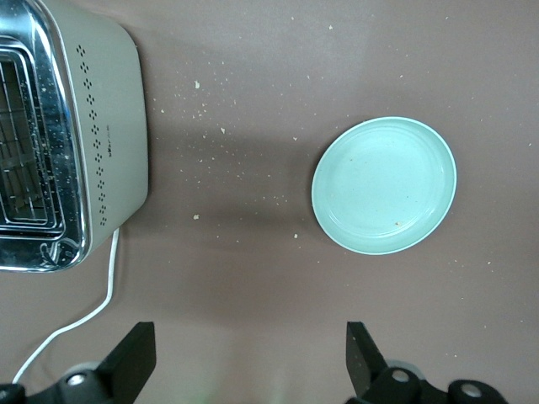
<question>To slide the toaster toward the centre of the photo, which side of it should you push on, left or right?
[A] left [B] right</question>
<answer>A</answer>
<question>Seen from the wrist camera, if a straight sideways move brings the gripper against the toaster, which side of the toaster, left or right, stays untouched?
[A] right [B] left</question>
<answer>B</answer>
